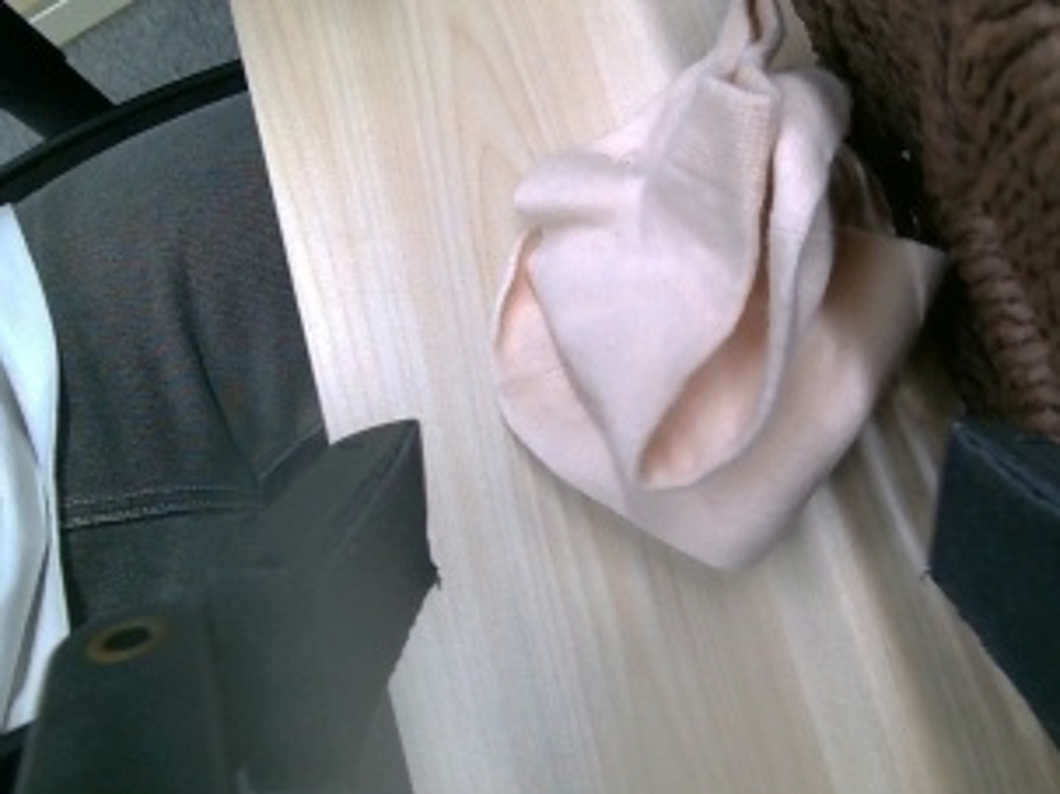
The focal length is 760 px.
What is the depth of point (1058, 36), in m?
0.082
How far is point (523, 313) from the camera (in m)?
0.211
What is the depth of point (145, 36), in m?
1.145
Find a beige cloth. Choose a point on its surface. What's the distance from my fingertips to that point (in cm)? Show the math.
Where the fingertips would meet: at (674, 463), depth ≈ 11.2 cm
Beige cloth: at (701, 348), depth ≈ 14.7 cm
Forward = object depth - fingertip depth = 14.7 - 11.2 = 3.5 cm
Right of the fingertips ≈ 0.8 cm
Down from the fingertips ≈ -2.0 cm
Total distance = √(forward² + right² + down²) = √(3.5² + 0.8² + (-2.0)²) = 4.1 cm
